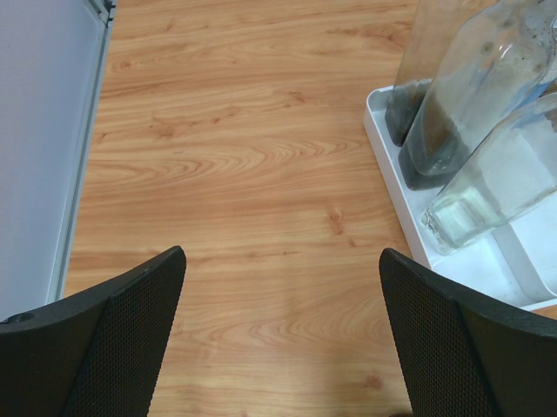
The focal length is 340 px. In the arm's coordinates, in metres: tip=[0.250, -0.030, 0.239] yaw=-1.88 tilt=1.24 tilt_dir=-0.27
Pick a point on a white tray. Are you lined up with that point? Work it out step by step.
White tray: pixel (509, 265)
Going straight down, the gripper lands at: (308, 309)
Error right in the picture ≈ 0.212 m
Error up in the picture ≈ 0.043 m
Picture right, in the arm's axes = (cos(yaw), sin(yaw)) = (cos(-1.88), sin(-1.88)) = (-0.304, -0.953)
Picture up, in the arm's axes = (-sin(yaw), cos(yaw)) = (0.953, -0.304)
Move = error right × picture right + error up × picture up = 0.212 × (-0.304, -0.953) + 0.043 × (0.953, -0.304) = (-0.023, -0.215) m
New position = tip + move = (0.250, -0.030) + (-0.023, -0.215) = (0.227, -0.245) m
Length of the move = √((-0.023)² + (-0.215)²) = 0.216 m
Lined up (within 0.02 m)? 0.216 ≥ 0.02, so no
